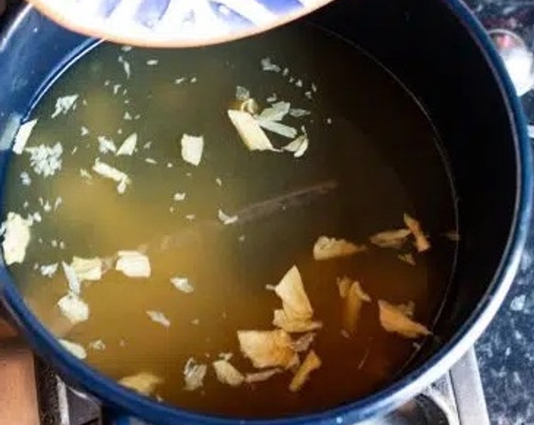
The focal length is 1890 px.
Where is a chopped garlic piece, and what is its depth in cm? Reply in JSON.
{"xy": [268, 348], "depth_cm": 74.5}
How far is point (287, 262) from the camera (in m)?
0.77
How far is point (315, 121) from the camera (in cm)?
80.1
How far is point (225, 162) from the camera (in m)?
0.79
